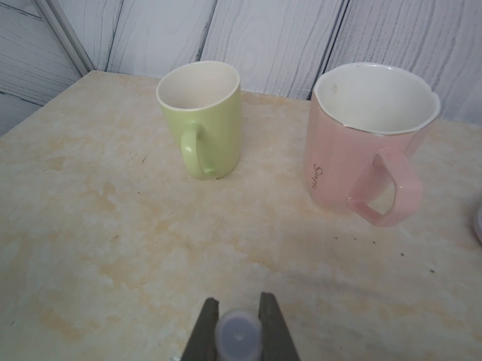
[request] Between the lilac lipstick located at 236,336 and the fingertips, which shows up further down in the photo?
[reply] the lilac lipstick located at 236,336
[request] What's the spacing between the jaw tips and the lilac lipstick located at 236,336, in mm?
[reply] 22
